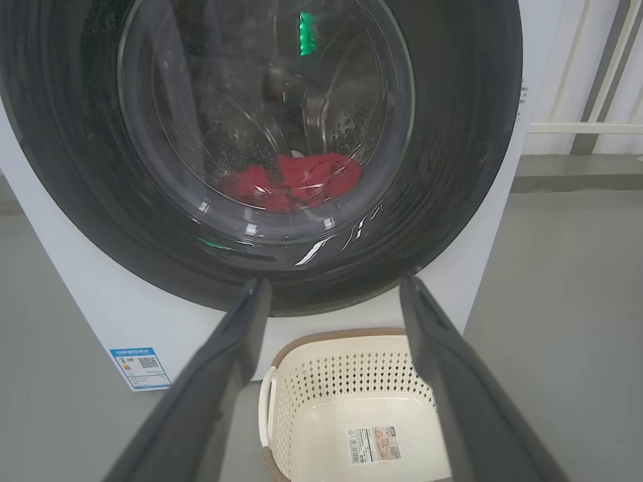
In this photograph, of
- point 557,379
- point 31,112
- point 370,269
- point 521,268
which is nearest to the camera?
point 31,112

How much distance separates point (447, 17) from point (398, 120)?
0.357ft

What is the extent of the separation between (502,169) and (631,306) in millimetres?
740

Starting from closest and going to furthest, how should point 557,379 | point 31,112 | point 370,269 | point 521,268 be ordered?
point 31,112
point 370,269
point 557,379
point 521,268

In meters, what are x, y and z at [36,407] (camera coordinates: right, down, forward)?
(-0.516, 0.301, 0.572)

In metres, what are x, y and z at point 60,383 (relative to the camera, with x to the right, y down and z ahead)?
(-0.502, 0.274, 0.615)

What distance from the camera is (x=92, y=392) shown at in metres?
0.604

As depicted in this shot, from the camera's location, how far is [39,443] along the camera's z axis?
20.48 inches

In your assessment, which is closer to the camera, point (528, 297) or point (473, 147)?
point (473, 147)

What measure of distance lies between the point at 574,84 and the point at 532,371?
4.089ft

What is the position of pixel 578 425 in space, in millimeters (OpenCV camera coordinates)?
(470, 337, 541)

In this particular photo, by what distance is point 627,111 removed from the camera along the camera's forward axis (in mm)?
1256

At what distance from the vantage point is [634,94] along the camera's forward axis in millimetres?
1218

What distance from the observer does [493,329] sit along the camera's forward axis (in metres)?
0.736

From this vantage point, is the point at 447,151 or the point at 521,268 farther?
the point at 521,268

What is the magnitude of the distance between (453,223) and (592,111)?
4.620 ft

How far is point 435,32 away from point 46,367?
2.841ft

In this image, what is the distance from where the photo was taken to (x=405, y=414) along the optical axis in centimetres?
56.5

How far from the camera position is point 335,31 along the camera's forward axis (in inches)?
13.97

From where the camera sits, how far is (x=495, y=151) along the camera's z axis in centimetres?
34.9

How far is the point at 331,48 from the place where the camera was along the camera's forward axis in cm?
35.5

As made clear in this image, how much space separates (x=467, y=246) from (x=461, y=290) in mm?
92

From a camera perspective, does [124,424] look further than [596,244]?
No
